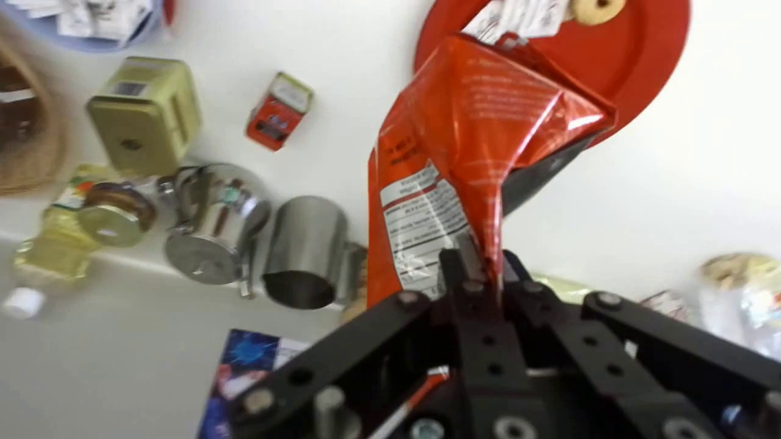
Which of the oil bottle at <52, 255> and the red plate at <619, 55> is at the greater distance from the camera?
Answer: The oil bottle
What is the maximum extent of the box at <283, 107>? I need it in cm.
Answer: ~8.1 centimetres
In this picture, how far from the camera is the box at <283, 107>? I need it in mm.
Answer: ~478 millimetres
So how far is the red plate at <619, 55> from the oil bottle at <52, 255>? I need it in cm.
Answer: ~70.5 centimetres
